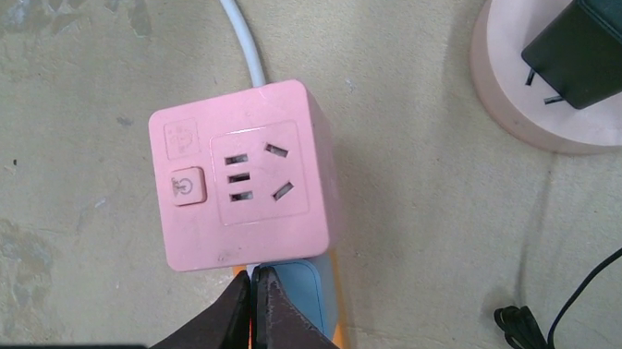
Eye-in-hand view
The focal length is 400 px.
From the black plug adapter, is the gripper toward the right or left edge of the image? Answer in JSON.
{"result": "left"}
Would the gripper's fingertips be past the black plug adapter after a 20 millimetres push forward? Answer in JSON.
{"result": false}
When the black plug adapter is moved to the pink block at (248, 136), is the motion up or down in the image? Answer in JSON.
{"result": "down"}
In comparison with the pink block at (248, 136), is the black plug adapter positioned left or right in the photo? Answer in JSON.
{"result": "right"}
